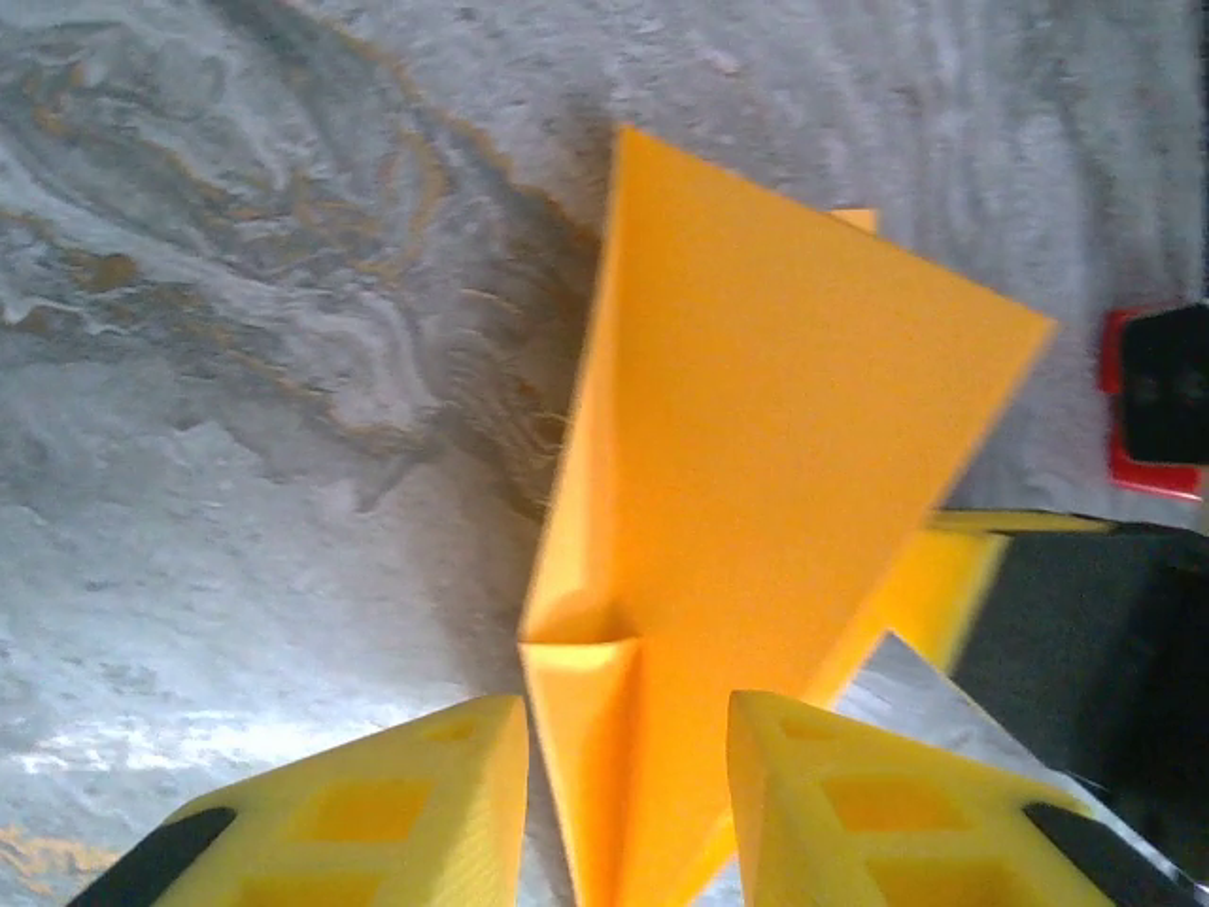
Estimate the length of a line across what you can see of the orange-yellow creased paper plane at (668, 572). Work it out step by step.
True size ≈ 12.7 cm
Edge pixels: (556, 804), (840, 221)
Size in pixels = √((840 - 556)² + (804 - 221)²) = 648 px
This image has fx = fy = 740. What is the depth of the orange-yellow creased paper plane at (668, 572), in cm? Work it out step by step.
Depth = focal length · true size / size in pixels = 740 · 12.7 / 648 = 14.5 cm
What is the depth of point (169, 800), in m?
0.12
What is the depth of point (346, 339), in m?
0.12
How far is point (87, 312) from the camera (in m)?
0.10
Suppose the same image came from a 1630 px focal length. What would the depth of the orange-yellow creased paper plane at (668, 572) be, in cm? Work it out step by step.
Depth = focal length · true size / size in pixels = 1630 · 12.7 / 648 = 31.9 cm
